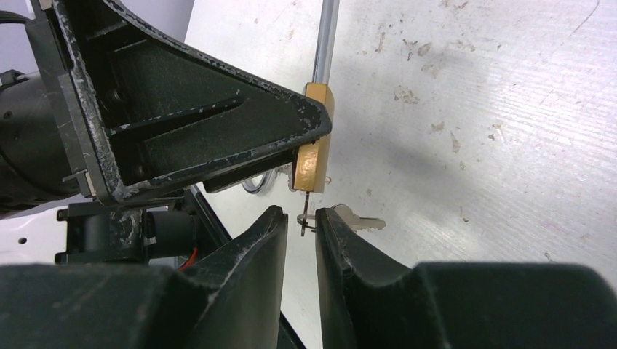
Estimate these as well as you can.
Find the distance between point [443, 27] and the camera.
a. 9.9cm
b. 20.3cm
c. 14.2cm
b.
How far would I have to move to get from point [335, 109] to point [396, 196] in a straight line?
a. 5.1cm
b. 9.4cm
b.
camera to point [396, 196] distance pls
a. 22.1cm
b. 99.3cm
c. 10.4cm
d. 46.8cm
a.
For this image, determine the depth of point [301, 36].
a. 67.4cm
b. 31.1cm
b.
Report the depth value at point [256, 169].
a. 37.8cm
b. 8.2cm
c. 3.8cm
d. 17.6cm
d.
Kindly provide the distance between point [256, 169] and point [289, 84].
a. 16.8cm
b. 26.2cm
a.
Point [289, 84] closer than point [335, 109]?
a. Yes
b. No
b.
